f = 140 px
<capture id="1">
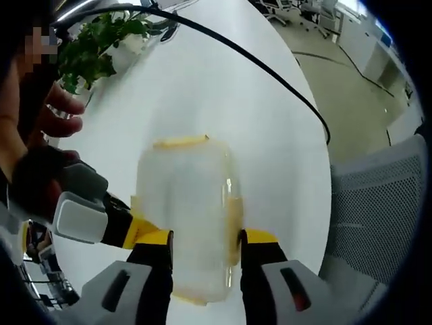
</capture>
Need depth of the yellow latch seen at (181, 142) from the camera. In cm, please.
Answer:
approximately 22.9 cm
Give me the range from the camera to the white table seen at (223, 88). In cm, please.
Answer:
approximately 23.6 cm
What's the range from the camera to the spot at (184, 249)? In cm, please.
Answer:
approximately 18.6 cm
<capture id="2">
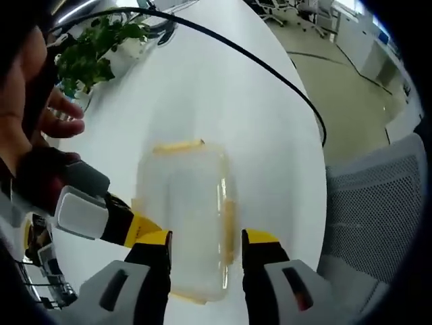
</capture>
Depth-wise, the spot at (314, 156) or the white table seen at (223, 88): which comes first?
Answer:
the spot at (314, 156)
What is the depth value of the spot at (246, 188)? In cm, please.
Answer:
approximately 19.3 cm
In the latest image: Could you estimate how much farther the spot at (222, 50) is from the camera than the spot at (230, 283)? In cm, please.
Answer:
approximately 11.6 cm
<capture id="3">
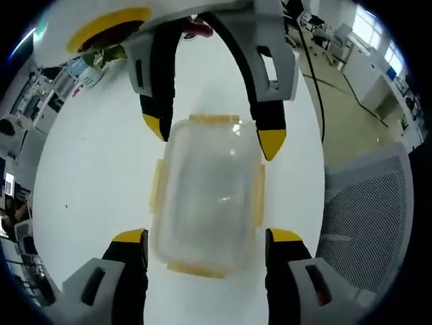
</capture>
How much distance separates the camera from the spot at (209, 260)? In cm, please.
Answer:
approximately 17.8 cm
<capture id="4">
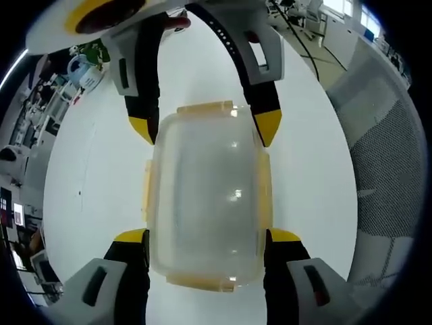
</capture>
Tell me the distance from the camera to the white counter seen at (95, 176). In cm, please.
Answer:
approximately 24.5 cm
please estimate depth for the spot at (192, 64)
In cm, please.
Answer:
approximately 28.7 cm
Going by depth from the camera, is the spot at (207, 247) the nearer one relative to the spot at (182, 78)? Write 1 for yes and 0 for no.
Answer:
1
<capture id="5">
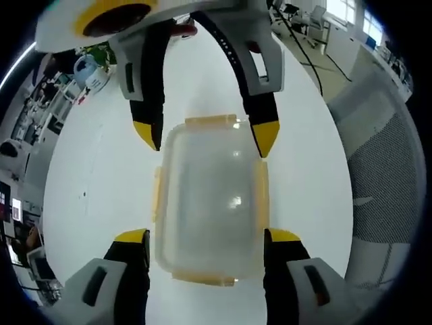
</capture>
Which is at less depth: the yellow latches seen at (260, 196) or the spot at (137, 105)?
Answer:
the spot at (137, 105)
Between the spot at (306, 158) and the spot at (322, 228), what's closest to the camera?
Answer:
the spot at (322, 228)
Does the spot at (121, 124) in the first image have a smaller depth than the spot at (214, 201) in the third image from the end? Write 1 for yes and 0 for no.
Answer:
0
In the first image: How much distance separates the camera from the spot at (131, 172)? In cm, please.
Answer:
approximately 24.2 cm
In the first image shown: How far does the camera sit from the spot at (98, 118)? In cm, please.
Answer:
approximately 34.1 cm
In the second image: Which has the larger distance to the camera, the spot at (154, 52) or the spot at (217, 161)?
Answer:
the spot at (154, 52)
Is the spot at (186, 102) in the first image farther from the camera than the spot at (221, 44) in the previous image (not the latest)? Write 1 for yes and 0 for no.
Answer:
0
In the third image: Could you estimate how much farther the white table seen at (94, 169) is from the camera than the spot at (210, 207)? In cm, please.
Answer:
approximately 4.6 cm
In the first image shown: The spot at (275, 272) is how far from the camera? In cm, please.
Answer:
approximately 5.1 cm
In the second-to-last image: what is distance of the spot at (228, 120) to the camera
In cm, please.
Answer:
approximately 19.3 cm
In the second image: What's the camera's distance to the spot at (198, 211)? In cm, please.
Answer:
approximately 20.2 cm
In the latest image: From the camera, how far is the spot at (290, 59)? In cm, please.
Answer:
approximately 28.8 cm
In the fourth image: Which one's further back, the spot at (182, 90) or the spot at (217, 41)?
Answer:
the spot at (217, 41)
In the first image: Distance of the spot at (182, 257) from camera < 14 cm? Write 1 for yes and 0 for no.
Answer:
0
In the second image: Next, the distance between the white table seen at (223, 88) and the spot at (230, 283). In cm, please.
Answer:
approximately 33.5 cm
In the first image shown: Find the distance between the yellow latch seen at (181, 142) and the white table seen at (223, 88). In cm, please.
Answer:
approximately 12.5 cm
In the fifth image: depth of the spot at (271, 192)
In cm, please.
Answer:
approximately 19.0 cm
